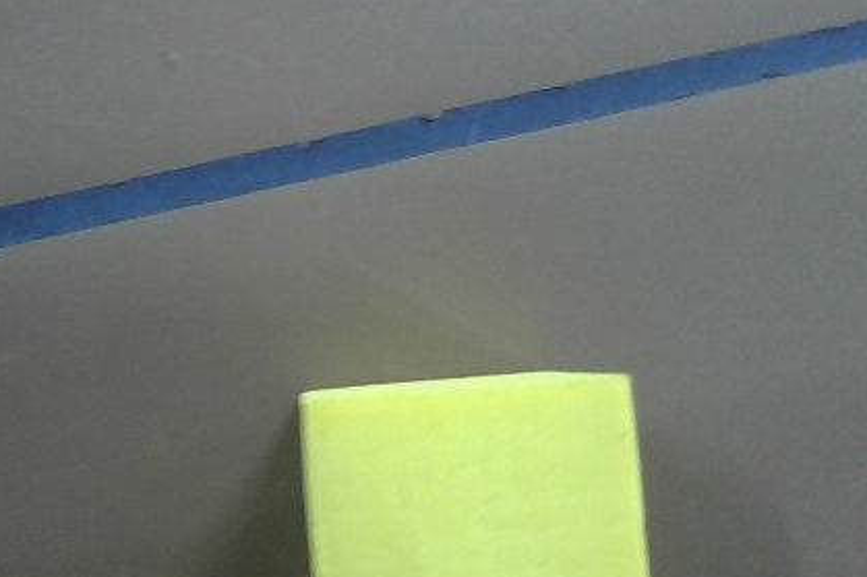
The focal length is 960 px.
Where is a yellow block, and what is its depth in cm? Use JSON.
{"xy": [476, 503], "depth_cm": 17.1}
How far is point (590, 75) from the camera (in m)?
0.242
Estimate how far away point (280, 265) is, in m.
0.235
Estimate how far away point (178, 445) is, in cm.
23.0
